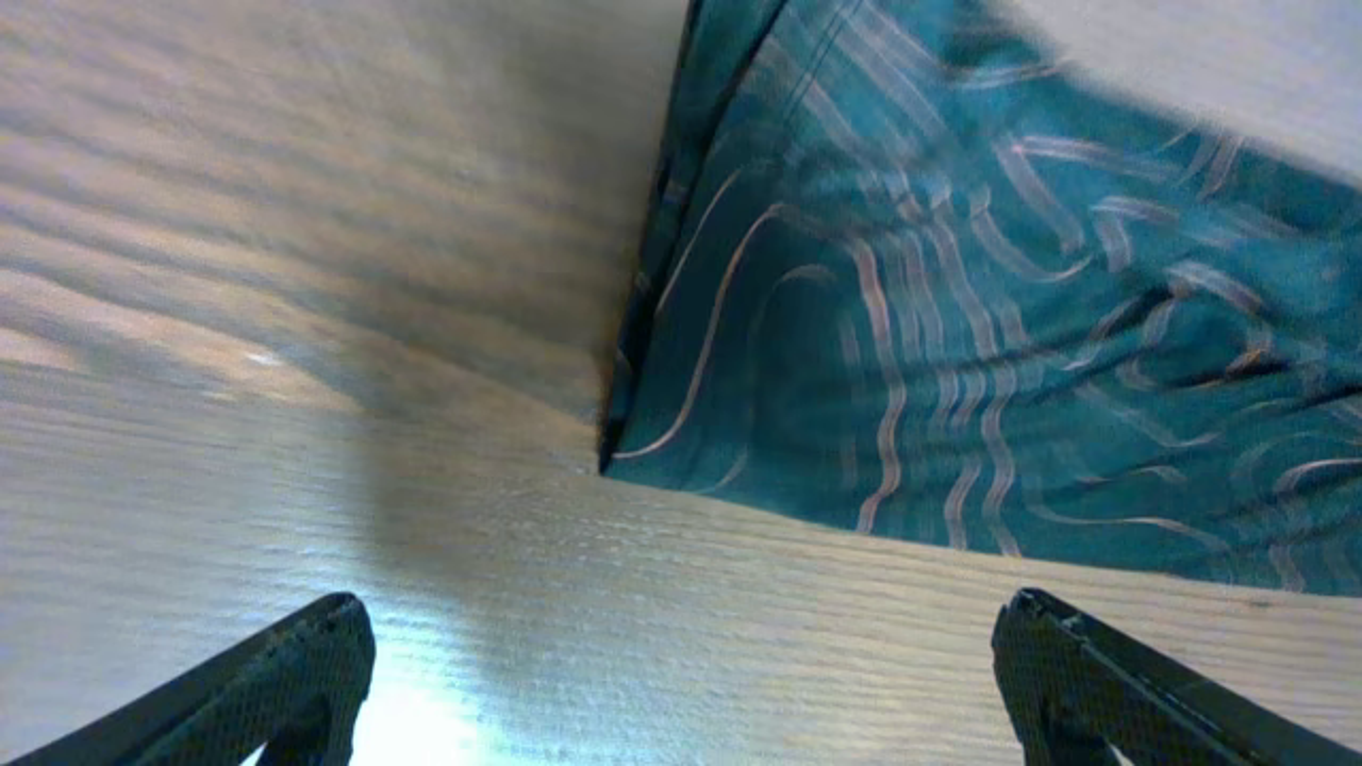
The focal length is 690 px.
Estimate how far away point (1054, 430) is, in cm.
20.8
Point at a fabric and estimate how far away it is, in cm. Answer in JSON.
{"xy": [990, 332], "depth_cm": 20.6}
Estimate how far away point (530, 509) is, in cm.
17.8
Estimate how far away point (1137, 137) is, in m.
0.24
